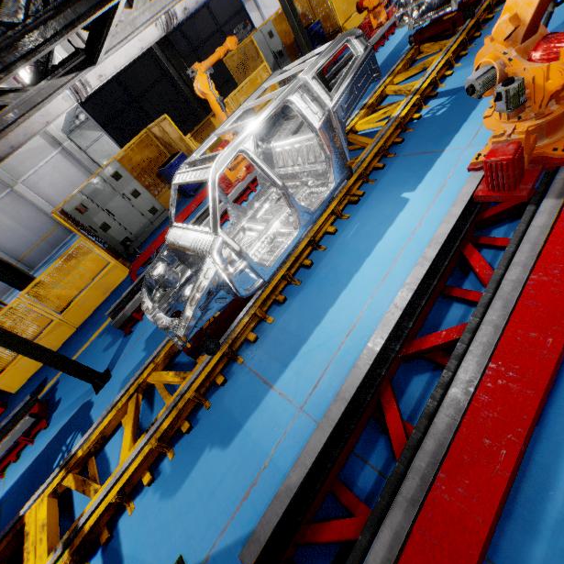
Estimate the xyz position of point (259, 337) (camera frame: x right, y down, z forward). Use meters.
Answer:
(-0.30, 0.73, 3.88)

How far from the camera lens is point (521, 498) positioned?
174cm

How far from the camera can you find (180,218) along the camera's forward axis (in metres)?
7.09

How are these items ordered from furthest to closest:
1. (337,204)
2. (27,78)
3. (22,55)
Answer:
(27,78) > (337,204) > (22,55)

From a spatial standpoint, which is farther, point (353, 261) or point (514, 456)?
point (353, 261)

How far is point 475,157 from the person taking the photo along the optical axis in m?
3.03

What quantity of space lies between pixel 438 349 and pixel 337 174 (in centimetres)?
265

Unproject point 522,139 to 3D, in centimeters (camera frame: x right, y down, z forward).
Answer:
(205, -121, 248)

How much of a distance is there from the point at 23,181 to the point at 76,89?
778 inches

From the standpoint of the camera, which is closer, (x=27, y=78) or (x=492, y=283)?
(x=492, y=283)

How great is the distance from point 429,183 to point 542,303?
2609mm

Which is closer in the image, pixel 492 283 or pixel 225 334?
pixel 492 283

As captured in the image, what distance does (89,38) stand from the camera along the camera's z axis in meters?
3.96

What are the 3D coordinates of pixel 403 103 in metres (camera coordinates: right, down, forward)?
(2.17, -3.18, 5.18)

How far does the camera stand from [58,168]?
19.7 metres

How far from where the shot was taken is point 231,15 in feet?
49.4

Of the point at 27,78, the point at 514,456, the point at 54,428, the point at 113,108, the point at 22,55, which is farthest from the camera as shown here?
the point at 27,78

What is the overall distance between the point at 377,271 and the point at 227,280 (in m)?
1.76

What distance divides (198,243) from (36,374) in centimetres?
719

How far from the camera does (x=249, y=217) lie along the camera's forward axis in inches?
208

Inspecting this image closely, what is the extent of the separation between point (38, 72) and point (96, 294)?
5506 mm

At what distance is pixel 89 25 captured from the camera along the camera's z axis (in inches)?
149

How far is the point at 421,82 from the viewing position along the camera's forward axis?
17.4ft
